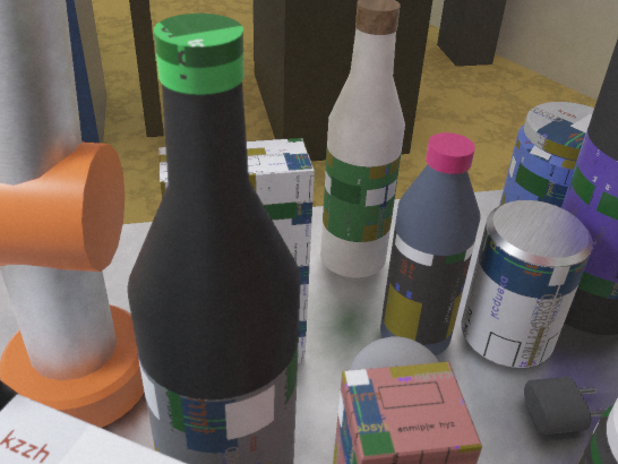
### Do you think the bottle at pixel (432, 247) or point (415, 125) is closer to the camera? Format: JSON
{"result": "bottle at pixel (432, 247)"}

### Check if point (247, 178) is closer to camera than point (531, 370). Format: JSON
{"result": true}

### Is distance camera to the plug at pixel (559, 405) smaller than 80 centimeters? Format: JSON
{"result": true}

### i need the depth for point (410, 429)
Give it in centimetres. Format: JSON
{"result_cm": 23}

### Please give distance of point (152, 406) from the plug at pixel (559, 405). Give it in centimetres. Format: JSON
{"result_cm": 28}

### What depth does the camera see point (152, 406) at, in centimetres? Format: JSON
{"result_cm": 31}

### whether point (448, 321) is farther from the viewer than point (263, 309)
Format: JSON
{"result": true}

